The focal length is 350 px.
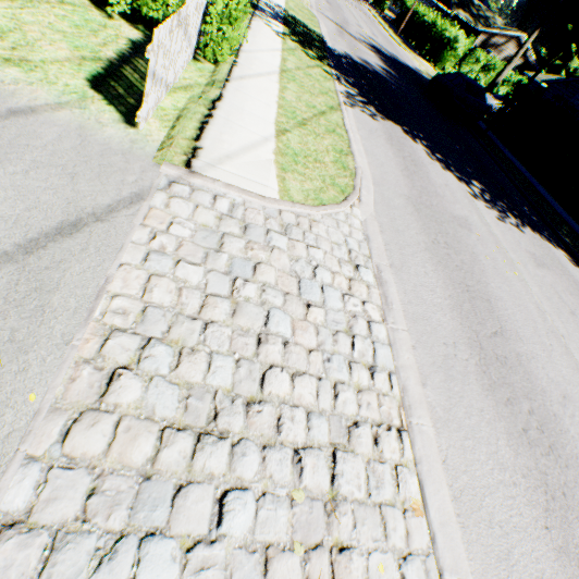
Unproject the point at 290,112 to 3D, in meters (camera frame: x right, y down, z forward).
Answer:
(0.00, -3.98, 8.06)

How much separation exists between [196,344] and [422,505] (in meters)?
2.56

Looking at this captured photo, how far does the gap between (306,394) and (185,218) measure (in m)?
2.53

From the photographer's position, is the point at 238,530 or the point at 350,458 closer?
the point at 238,530

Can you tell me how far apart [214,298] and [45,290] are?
4.81 ft

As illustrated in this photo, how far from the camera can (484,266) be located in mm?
7657

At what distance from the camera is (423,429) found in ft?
12.3

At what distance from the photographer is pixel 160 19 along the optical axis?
699cm

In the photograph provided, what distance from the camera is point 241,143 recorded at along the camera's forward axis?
6008mm

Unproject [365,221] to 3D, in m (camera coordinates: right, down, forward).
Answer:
(1.37, -1.22, 6.41)

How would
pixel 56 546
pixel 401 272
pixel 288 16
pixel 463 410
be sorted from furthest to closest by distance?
pixel 288 16 > pixel 401 272 > pixel 463 410 > pixel 56 546

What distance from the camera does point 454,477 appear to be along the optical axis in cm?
353

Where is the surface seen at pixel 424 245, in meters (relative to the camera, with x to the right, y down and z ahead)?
(2.66, -0.85, 6.93)

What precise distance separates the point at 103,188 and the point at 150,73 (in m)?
1.69

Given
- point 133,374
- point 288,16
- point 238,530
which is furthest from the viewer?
point 288,16

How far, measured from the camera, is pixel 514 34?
4825cm

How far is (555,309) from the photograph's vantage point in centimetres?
788

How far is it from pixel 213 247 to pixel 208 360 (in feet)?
5.02

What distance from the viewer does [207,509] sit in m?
2.34

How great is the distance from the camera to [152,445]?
8.08 ft

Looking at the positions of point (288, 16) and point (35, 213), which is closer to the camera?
point (35, 213)

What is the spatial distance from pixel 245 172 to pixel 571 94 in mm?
37273
